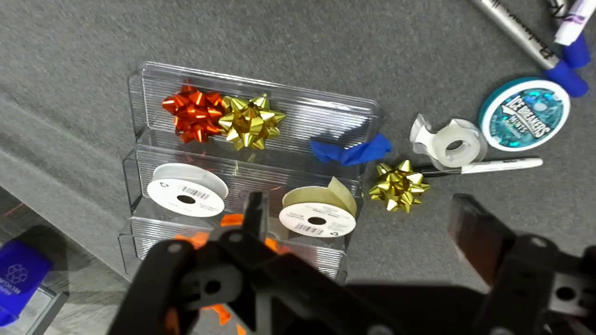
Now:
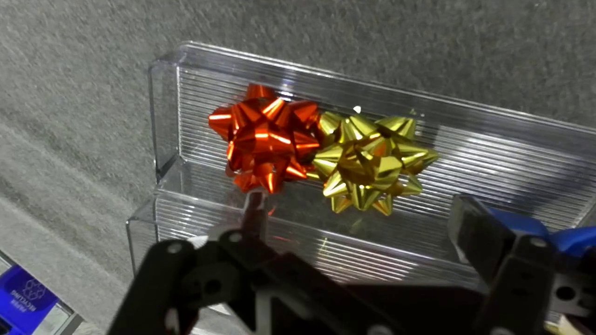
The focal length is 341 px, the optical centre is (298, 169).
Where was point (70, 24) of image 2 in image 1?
[76, 53]
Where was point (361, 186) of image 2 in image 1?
[246, 134]
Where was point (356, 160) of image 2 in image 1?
[243, 121]
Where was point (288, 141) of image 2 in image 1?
[206, 113]
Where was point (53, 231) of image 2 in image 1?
[65, 185]
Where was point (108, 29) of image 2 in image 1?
[99, 55]
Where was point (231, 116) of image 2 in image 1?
[174, 101]
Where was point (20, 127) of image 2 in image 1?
[43, 115]
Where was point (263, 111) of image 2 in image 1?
[190, 98]
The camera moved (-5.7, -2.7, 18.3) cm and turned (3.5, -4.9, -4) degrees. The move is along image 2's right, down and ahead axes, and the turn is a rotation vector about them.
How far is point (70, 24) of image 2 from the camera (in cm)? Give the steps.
Same point in image 1: (76, 53)
Lens distortion: small
With the camera's turn undone = (76, 53) rotated by (-3.5, 4.9, 4) degrees = (126, 68)
Shift in x = 126 - 70 = 56 px
Pixels from centre = 126 - 298 = -172 px
Depth = (focal length * move right - pixels from centre * move ahead) / shift = (341 * (-5.7) - (-172) * 18.3) / 56 = (-1943.7 - (-3147.6)) / 56 = 1203.9 / 56 = 21.5 cm
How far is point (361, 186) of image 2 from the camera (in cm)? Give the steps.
Same point in image 1: (246, 134)
Lens distortion: small
With the camera's turn undone = (246, 134) rotated by (-3.5, 4.9, 4) degrees = (277, 153)
Shift in x = 277 - 361 = -84 px
Pixels from centre = 277 - 298 = -21 px
Depth = (focal length * move right - pixels from centre * move ahead) / shift = (341 * (-5.7) - (-21) * 18.3) / (-84) = (-1943.7 - (-384.3)) / (-84) = -1559.4 / (-84) = 18.6 cm
